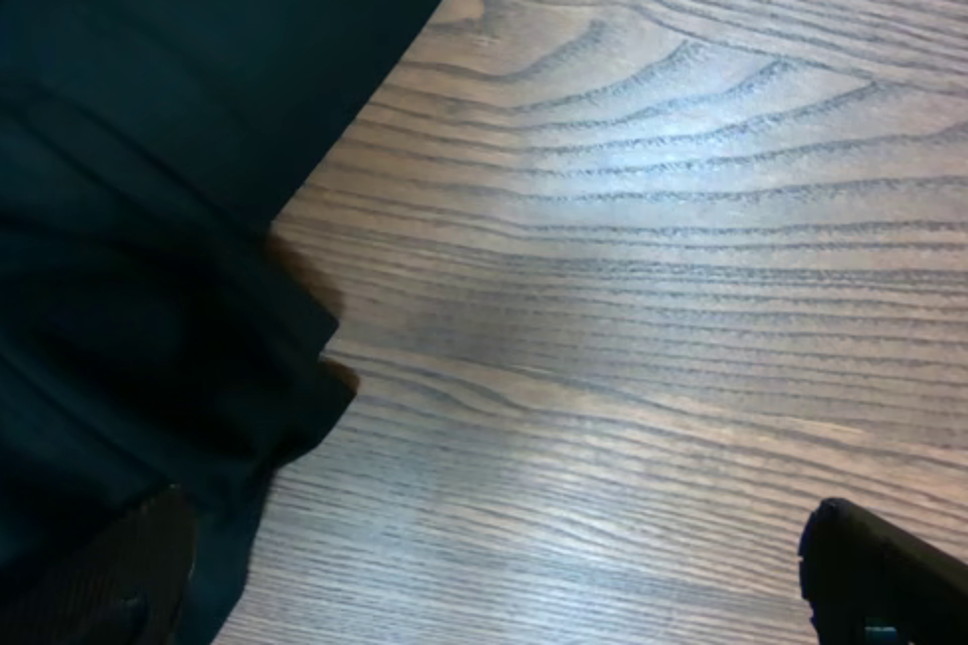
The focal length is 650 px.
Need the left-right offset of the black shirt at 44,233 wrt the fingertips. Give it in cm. 13.6 cm to the left
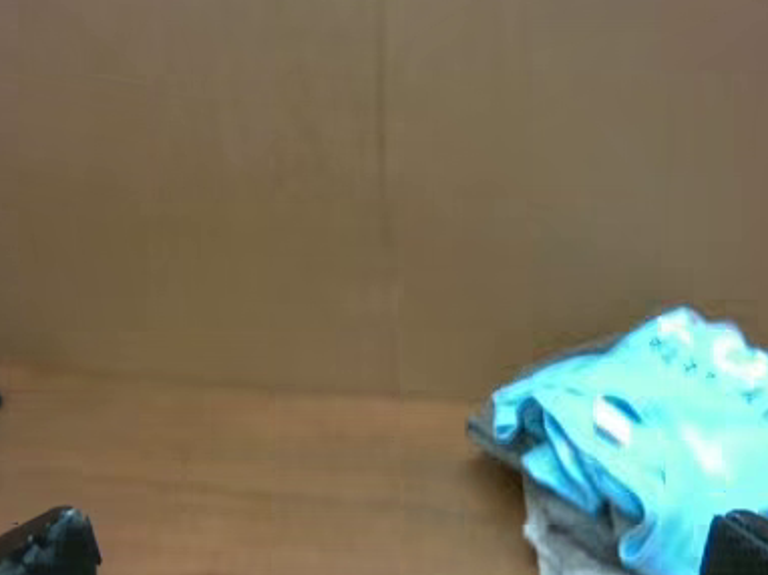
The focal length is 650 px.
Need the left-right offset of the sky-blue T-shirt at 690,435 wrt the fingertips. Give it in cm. 18.9 cm to the right
